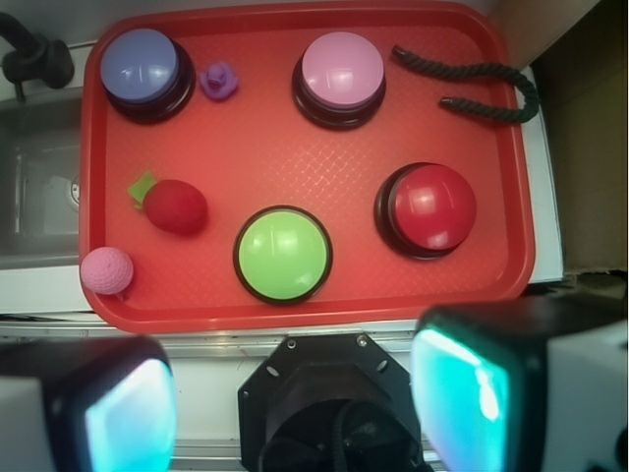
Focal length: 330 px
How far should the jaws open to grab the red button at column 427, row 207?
~73 millimeters
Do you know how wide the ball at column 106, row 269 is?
~41 millimeters
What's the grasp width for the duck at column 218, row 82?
~33 millimeters
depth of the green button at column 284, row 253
~266 millimeters
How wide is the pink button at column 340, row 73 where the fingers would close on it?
~75 millimeters
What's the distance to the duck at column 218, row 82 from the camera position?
~298 millimeters
